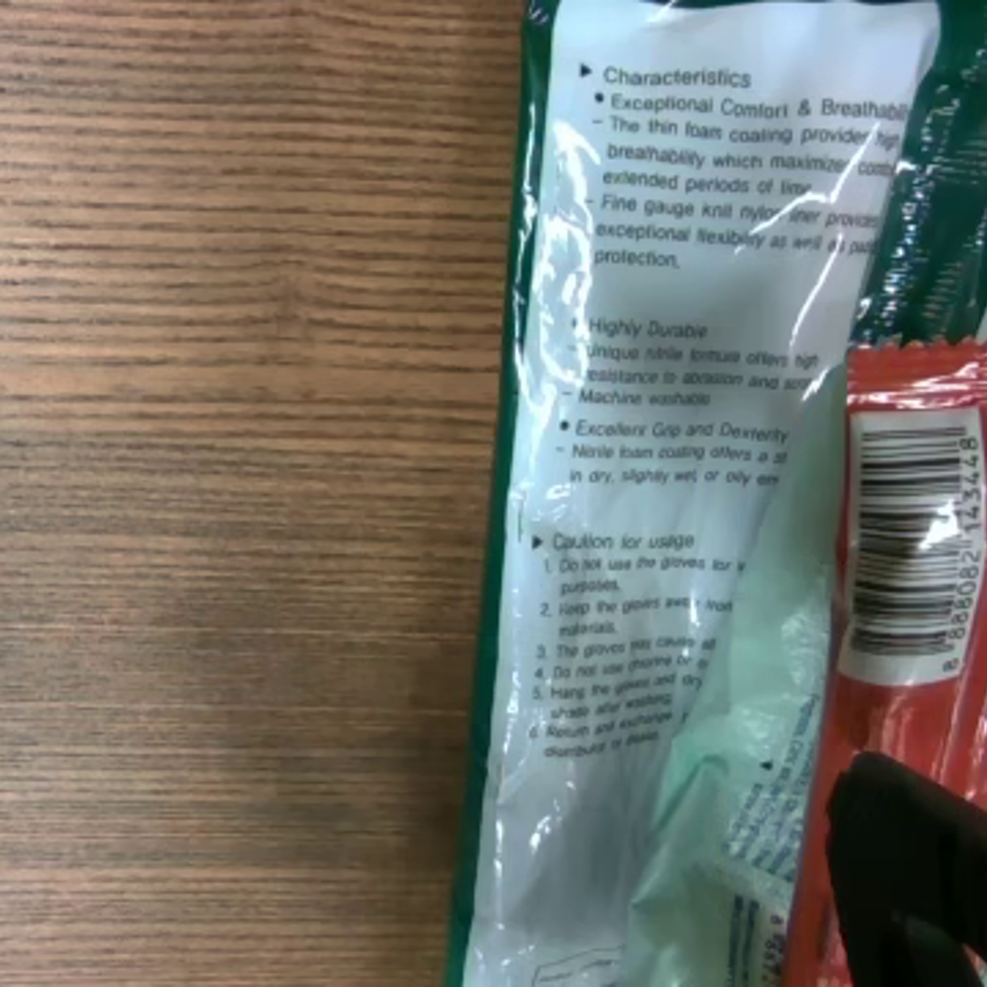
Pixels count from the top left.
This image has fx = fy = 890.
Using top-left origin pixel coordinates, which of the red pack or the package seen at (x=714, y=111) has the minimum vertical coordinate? the package
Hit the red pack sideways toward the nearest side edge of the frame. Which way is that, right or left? right
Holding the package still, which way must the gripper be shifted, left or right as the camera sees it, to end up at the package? right
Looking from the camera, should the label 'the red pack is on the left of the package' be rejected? yes
